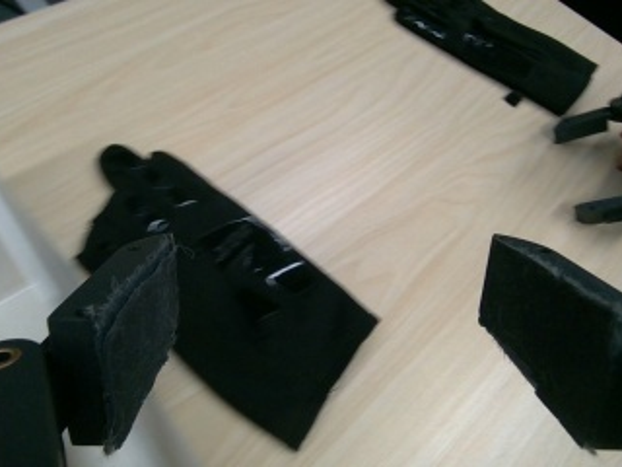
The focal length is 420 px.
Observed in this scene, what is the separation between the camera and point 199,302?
0.25 m

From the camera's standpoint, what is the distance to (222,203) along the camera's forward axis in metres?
0.28

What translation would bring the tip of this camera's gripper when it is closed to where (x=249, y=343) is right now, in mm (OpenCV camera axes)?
(-40, 56, 128)

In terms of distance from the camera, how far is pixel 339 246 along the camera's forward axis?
0.985ft

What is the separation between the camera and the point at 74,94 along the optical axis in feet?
1.05

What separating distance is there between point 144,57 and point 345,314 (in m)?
0.27

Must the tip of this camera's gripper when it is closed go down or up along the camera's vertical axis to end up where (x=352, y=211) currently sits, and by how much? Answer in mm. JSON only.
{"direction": "up", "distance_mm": 24}

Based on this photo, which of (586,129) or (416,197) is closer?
(416,197)

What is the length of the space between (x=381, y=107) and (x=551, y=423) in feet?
0.87

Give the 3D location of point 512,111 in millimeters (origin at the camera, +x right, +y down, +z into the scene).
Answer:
(186, -113, 397)

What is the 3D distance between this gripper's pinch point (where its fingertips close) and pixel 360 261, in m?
0.19

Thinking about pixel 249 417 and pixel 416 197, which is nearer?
pixel 249 417

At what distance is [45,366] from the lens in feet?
0.20

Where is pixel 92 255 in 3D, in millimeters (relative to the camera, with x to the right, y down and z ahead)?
(-135, 14, 255)

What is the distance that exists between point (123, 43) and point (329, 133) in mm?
193

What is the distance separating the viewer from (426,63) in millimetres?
408

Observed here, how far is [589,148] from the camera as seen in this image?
39.2cm

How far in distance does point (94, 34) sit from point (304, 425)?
0.35 m

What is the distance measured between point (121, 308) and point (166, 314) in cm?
2.0

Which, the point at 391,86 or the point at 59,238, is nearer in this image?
the point at 59,238

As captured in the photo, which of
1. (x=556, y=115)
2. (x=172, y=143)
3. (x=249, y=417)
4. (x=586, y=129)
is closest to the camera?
(x=249, y=417)

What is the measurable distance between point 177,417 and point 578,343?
21.6cm

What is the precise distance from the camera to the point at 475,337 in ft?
0.94

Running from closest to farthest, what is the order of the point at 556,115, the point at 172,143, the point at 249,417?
1. the point at 249,417
2. the point at 172,143
3. the point at 556,115

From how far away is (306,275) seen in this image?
0.27 m

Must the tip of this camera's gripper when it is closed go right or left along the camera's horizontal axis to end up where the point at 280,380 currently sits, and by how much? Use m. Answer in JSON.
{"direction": "left", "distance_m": 0.022}

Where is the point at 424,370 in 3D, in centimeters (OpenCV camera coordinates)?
(7.2, 8.7, 27.1)
